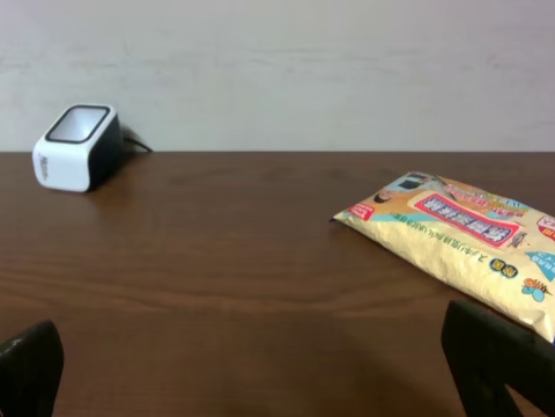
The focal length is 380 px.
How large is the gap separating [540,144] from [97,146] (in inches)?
25.72

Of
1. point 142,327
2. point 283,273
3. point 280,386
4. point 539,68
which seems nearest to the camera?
point 280,386

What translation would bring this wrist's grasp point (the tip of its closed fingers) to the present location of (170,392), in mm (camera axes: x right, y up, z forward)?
(-66, -94, 163)

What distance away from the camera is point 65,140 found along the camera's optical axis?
473 mm

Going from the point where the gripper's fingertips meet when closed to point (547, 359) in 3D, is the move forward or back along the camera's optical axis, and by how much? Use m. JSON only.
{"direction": "back", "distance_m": 0.024}

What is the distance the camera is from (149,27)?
0.514 m

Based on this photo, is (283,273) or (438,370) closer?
(438,370)

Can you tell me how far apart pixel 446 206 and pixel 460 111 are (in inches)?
10.17

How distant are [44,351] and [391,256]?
14.19 inches

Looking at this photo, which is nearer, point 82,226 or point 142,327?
point 142,327

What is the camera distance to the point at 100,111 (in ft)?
1.675

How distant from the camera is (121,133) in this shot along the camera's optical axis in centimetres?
59.4

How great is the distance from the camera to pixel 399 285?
36.0cm

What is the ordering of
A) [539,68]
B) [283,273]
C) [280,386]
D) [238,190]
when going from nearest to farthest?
1. [280,386]
2. [283,273]
3. [238,190]
4. [539,68]

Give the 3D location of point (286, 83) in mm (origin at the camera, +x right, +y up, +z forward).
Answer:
(12, 184, 558)

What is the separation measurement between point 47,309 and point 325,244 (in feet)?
0.904

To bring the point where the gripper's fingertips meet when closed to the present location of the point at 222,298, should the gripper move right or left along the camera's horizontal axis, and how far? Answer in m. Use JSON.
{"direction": "left", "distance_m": 0.041}

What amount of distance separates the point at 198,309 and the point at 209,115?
0.349 m

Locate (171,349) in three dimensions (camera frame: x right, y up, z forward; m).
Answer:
(-0.083, -0.110, 0.287)

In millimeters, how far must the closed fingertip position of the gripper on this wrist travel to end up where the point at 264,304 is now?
243

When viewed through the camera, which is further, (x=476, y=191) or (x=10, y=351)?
(x=476, y=191)

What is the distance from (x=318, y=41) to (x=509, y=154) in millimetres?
350

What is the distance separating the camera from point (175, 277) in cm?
35.6

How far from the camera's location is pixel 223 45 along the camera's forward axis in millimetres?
528

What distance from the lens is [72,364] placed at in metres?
0.270

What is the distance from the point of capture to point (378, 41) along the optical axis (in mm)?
530

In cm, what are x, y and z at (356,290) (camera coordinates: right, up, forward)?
(7.1, -7.5, 35.3)
